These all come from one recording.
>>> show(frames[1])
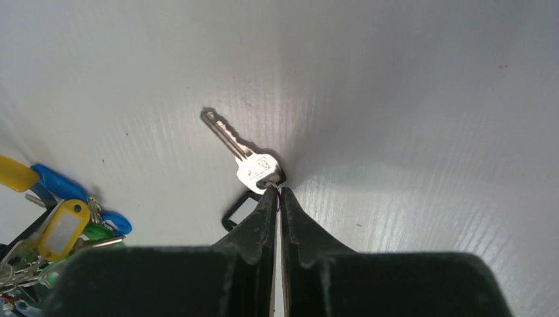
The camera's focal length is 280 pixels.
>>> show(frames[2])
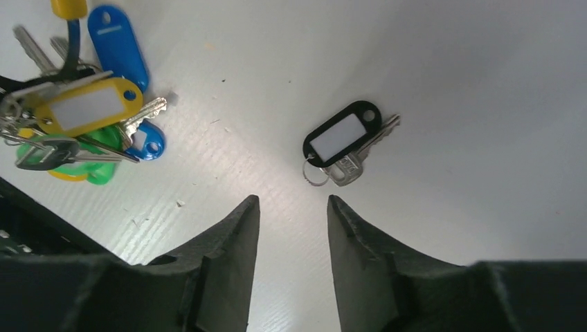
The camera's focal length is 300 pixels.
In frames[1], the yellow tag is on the left.
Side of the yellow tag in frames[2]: left.
